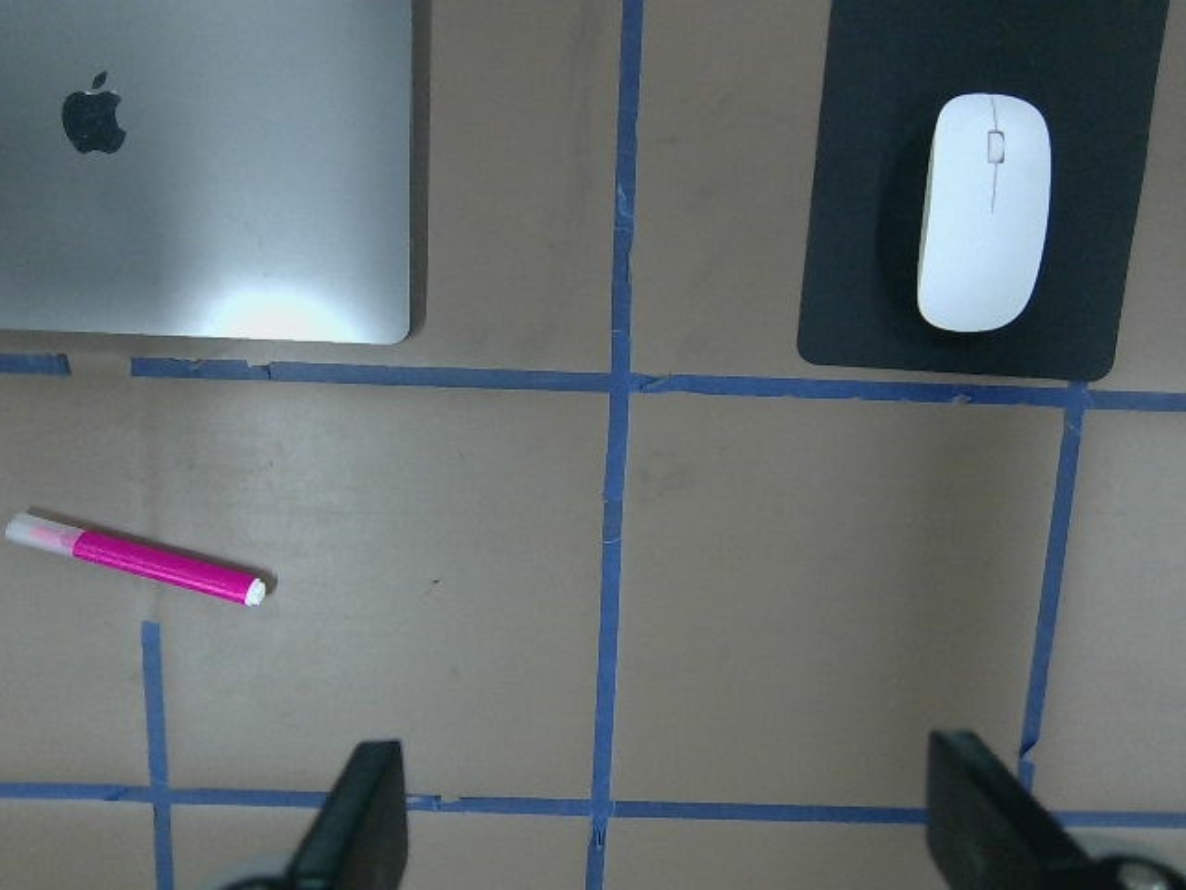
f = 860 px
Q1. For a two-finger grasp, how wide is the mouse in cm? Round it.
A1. 6 cm

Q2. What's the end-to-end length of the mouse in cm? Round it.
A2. 11 cm

